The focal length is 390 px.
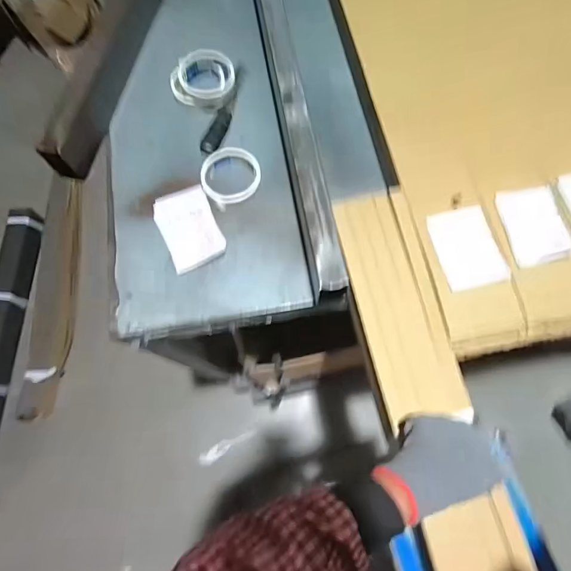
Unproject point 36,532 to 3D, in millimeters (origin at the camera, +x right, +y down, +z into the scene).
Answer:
(-854, 848, 1339)

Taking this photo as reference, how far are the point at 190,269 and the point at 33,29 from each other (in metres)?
1.818

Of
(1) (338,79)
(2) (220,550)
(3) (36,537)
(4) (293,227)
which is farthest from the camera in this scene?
(3) (36,537)

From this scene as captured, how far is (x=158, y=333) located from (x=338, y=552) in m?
0.378

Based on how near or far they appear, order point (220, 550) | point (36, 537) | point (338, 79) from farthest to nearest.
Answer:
point (36, 537), point (338, 79), point (220, 550)

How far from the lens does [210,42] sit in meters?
0.717

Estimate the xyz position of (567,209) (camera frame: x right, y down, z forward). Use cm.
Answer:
(38.3, -10.3, 53.0)

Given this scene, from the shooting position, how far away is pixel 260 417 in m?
1.296

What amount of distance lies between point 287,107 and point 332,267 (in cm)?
26.5

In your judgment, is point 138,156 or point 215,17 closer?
point 138,156

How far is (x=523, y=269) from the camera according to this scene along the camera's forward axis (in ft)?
1.660

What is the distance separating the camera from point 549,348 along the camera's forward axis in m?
1.329

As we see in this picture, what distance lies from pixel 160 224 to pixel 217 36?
1.283 feet

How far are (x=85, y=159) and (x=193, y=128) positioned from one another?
180 mm

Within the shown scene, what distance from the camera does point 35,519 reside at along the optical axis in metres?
1.340

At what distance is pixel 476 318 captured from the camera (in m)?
0.503

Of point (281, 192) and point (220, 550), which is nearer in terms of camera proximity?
point (220, 550)

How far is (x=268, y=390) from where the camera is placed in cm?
98.9

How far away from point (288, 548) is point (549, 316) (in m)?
0.419

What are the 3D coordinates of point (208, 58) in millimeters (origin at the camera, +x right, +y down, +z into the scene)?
(-133, -391, 673)

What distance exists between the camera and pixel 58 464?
1.400 m

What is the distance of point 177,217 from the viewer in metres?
0.607

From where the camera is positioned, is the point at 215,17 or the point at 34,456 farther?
the point at 34,456
